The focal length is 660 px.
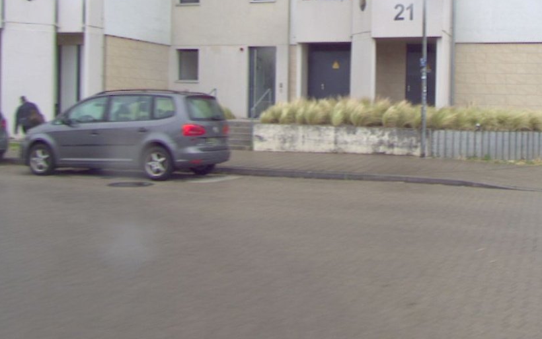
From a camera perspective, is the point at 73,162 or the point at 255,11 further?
the point at 255,11

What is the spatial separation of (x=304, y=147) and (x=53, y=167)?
6.71 meters

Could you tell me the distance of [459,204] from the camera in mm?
9093

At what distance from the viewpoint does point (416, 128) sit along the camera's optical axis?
16378 mm

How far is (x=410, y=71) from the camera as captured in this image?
20.2 metres

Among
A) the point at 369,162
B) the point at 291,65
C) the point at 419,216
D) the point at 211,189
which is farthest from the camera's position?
the point at 291,65

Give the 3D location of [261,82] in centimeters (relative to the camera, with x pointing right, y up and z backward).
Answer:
(-31, 297, -2318)

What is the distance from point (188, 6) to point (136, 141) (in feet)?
37.8

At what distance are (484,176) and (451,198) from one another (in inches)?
113

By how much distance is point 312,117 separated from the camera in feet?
57.9

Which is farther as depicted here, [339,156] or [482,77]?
[482,77]

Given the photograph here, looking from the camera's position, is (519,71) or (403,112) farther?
(519,71)

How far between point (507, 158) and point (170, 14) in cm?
1281

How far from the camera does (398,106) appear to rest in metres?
17.2

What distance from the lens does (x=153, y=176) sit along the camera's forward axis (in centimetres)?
1230

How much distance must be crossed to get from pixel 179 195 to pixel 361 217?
3.15m

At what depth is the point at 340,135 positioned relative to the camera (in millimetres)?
17209

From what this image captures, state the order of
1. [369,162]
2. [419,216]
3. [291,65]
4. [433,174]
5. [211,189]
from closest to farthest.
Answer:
[419,216]
[211,189]
[433,174]
[369,162]
[291,65]

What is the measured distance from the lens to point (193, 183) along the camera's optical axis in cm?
1188

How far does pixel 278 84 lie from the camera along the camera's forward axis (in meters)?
21.7

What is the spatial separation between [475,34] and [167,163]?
11.3 m

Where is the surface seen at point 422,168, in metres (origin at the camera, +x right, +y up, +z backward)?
(3.17, 0.02, -13.48)

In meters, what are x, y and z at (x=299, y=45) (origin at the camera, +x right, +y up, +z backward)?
(0.95, 3.83, -20.89)
